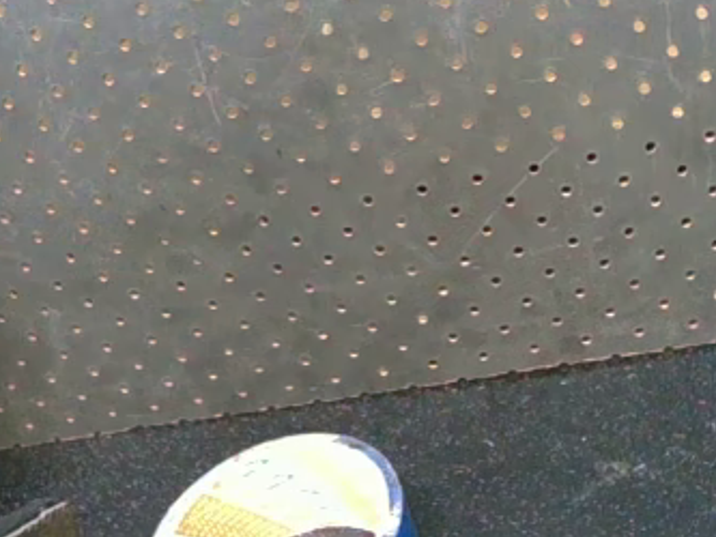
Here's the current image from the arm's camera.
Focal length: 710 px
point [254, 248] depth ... 35.3 centimeters
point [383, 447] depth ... 33.2 centimeters
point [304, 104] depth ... 32.0 centimeters
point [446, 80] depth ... 30.3 centimeters
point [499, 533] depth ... 27.1 centimeters
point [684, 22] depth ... 27.6 centimeters
